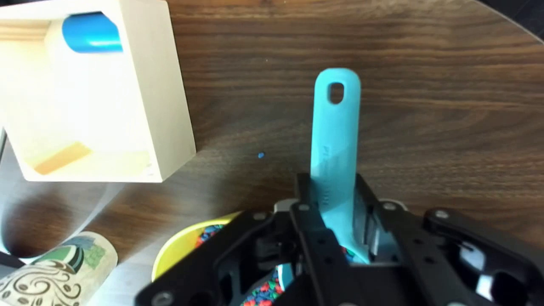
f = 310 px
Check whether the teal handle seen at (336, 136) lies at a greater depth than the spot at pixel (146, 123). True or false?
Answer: false
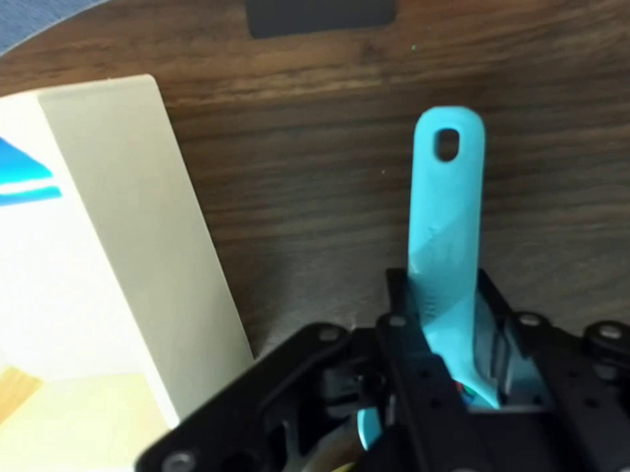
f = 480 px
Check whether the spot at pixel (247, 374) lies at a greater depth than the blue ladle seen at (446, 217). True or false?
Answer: false
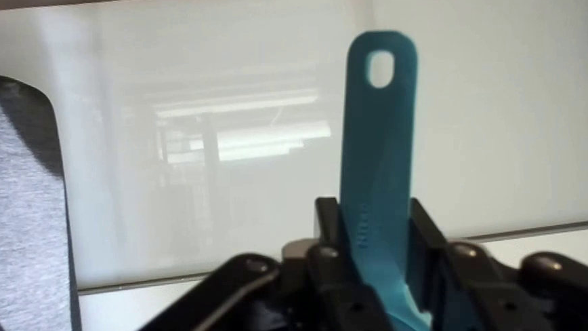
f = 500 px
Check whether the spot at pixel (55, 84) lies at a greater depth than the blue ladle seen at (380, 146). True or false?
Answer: true
